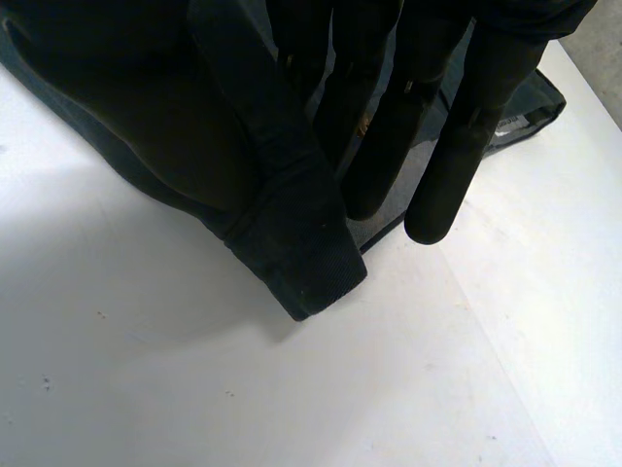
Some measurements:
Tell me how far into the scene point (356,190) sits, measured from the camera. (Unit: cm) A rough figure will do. 13 cm
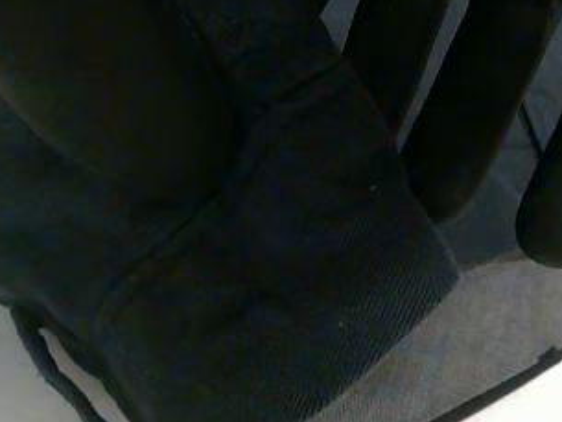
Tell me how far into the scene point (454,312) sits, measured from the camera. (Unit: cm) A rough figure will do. 21 cm
